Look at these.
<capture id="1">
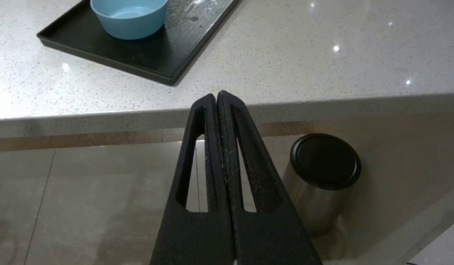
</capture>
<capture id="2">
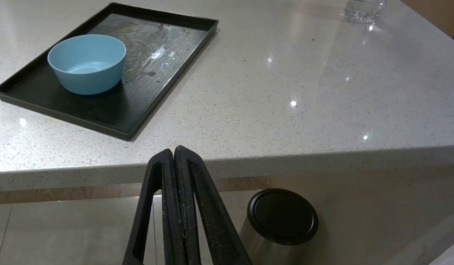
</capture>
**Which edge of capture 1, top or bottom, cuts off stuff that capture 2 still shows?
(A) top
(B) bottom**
(A)

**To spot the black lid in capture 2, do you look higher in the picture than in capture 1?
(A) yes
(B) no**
(B)

